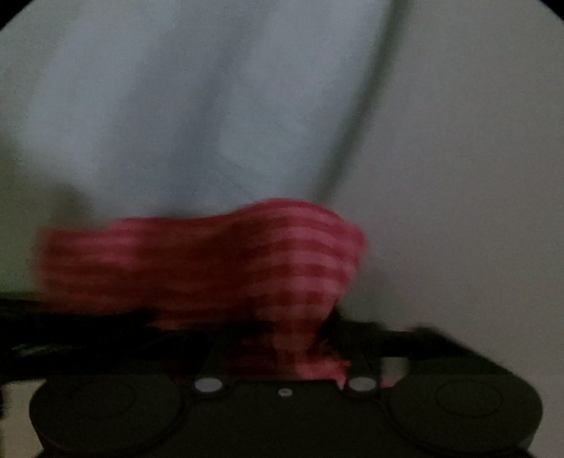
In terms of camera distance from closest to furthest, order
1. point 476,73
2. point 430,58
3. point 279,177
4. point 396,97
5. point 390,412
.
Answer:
point 390,412, point 476,73, point 430,58, point 396,97, point 279,177

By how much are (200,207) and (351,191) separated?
154 mm

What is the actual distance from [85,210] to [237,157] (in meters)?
0.158

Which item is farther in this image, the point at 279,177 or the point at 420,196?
the point at 279,177

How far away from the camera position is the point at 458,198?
0.152 meters

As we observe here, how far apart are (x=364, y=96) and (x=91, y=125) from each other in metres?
0.256

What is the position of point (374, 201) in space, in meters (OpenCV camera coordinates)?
(0.080, -0.040, 0.229)

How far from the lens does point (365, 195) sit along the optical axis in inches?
9.41

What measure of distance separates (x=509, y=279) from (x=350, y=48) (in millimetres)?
238

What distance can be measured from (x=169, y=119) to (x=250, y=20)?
10.7cm

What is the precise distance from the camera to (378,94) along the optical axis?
219 millimetres

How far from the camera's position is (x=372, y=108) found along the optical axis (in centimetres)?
22.7

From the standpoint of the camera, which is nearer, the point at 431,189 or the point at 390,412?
the point at 390,412

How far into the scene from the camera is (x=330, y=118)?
0.788ft

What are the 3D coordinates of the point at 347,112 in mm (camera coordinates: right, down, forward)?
(62, -138, 243)

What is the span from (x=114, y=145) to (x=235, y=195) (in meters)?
0.131

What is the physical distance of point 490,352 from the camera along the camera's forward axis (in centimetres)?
12.2

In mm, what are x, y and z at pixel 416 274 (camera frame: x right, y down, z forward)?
(100, 23, 186)

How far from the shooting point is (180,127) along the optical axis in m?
0.190

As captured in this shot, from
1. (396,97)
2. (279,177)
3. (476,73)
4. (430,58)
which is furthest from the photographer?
(279,177)

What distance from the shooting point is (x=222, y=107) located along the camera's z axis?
0.638 feet

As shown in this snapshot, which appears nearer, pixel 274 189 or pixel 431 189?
pixel 431 189

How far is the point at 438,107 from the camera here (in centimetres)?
15.8
